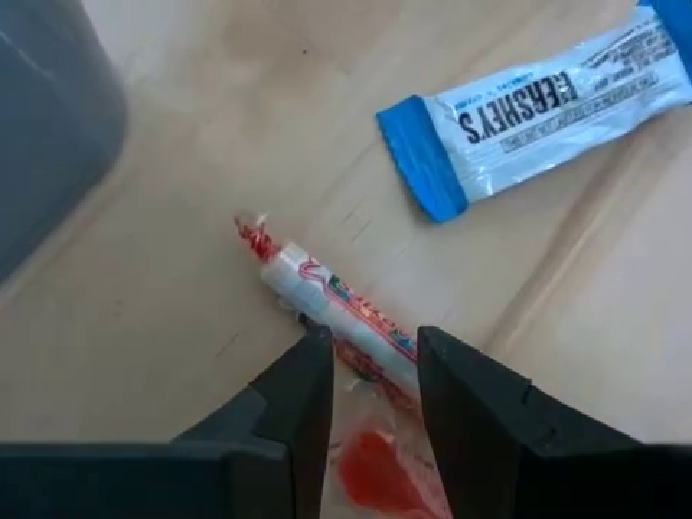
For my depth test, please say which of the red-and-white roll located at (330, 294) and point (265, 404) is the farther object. red-and-white roll located at (330, 294)
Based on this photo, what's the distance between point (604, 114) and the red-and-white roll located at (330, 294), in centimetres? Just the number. 8.5
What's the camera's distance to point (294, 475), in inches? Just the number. 2.4
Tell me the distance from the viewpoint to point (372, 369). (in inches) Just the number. 4.5
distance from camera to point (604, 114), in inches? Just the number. 4.8
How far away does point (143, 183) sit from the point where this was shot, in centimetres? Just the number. 11.7
